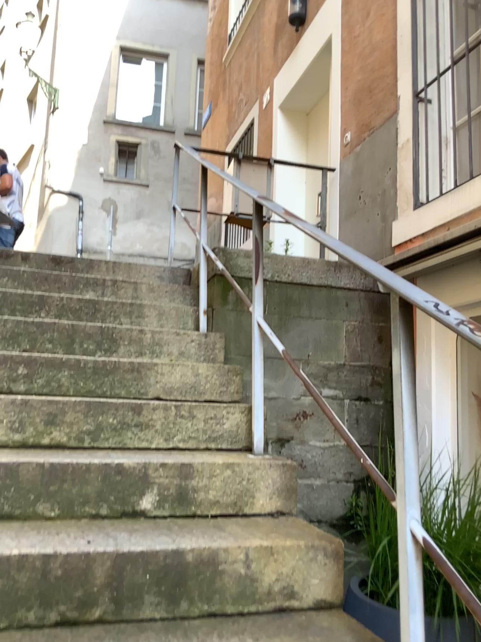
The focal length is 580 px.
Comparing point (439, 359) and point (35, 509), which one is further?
point (439, 359)

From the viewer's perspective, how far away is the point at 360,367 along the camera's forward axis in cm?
332

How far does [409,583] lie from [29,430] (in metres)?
1.31

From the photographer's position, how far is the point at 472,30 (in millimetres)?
3064

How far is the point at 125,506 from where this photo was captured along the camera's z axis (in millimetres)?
1686

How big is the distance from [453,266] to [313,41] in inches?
118

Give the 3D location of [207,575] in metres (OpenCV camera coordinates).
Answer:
(-0.08, 0.63, 1.43)

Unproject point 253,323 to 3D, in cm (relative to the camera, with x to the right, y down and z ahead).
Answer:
(5, 1, 197)

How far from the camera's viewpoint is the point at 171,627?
1327mm

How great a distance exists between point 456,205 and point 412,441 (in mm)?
1944

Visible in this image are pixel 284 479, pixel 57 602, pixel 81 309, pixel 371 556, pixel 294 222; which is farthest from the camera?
pixel 81 309

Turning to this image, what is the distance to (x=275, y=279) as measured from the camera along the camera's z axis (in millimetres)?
3312

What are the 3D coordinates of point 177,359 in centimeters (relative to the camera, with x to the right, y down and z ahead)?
(-28, 17, 260)

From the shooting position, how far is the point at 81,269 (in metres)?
3.37

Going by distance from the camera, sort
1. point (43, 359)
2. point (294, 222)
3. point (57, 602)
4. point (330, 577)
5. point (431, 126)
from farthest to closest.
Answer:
1. point (431, 126)
2. point (43, 359)
3. point (294, 222)
4. point (330, 577)
5. point (57, 602)

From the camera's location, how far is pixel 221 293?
338 cm

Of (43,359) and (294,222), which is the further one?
(43,359)

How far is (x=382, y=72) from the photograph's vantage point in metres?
3.78

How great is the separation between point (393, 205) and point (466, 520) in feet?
7.04

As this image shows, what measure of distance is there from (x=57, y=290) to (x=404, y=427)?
232cm

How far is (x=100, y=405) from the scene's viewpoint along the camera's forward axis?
206 centimetres

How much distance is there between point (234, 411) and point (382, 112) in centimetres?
246

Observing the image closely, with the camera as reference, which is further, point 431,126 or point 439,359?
point 431,126
